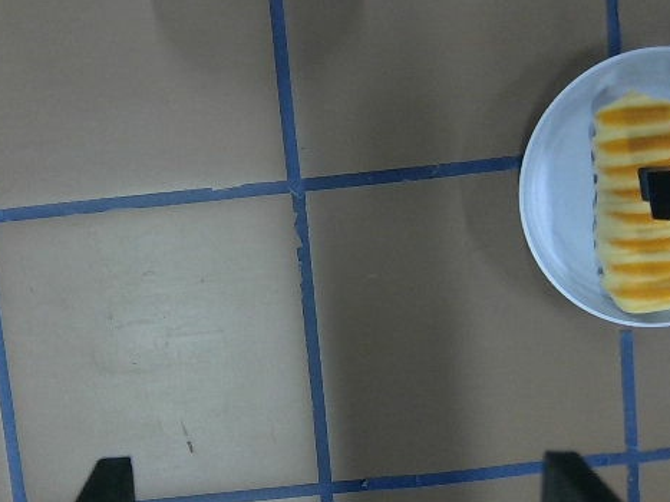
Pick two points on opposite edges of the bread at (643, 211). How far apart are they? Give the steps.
Physical size ≈ 15.5 cm
Edges: (633, 93), (652, 312)
Size in the image = √((652 − 633)² + (312 − 93)²) = 220 px
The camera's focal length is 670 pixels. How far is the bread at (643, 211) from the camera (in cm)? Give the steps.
Distance from the camera = focal length × physical size ÷ size in the image = 670 × 15.5 ÷ 220 = 47.2 cm
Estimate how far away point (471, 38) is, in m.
0.488
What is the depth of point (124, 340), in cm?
51.2
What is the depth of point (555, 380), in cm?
51.5
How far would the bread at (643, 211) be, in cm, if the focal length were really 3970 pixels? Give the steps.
Distance from the camera = focal length × physical size ÷ size in the image = 3970 × 15.5 ÷ 220 = 279.7 cm
